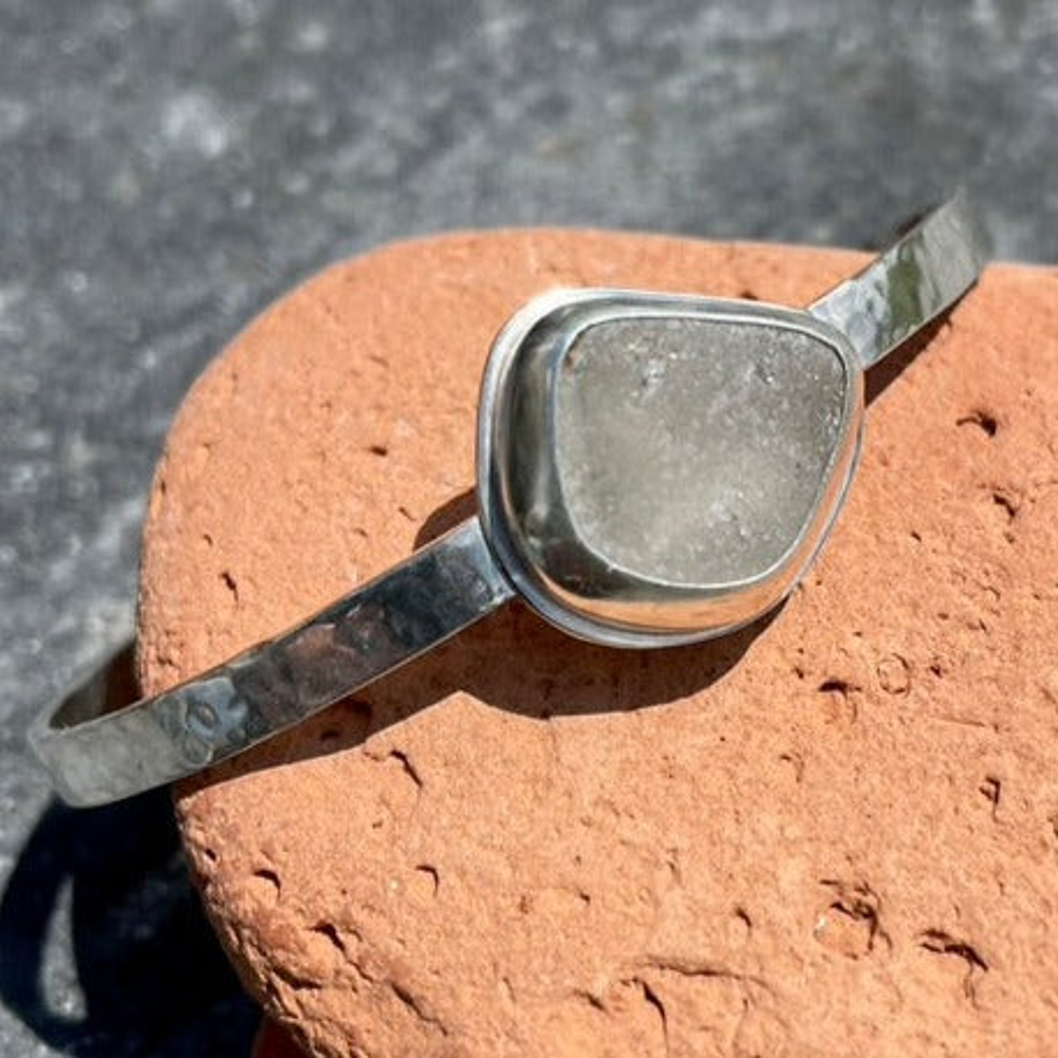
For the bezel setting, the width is 2.1 centimetres.
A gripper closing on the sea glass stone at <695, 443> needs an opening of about 1.6 centimetres.
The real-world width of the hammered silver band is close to 0.5 centimetres.
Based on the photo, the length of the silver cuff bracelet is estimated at 5.9 centimetres.
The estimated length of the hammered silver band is 6.2 centimetres.
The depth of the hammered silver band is 16.1 centimetres.
